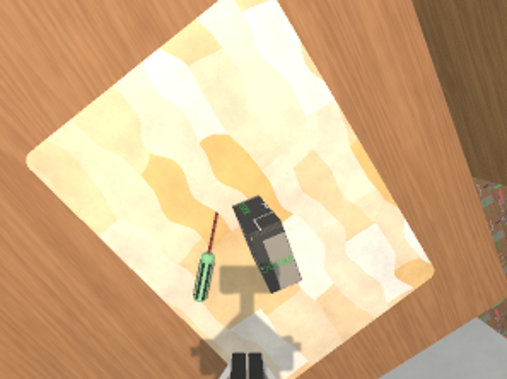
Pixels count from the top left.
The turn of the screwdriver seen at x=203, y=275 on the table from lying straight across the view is 77°.
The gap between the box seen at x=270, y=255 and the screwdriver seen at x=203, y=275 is 1.8 cm.
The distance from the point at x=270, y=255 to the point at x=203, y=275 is 11.6 cm.
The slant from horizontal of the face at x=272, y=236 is 1°.
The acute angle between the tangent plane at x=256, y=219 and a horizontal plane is 90°.
